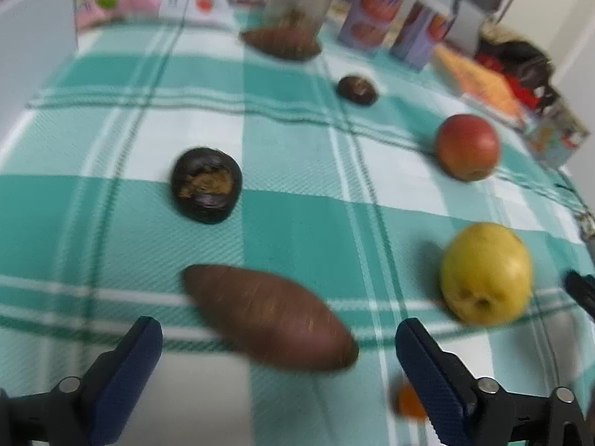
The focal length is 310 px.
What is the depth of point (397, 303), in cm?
17.3
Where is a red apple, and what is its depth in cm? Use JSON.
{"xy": [468, 146], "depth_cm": 22.7}
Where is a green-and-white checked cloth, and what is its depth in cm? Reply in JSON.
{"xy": [47, 224], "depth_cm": 14.3}
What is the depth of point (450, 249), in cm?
17.0
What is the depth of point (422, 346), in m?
0.088
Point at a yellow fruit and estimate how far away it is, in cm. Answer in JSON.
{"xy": [485, 273], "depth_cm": 14.4}
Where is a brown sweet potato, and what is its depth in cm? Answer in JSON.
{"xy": [271, 320], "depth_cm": 11.6}
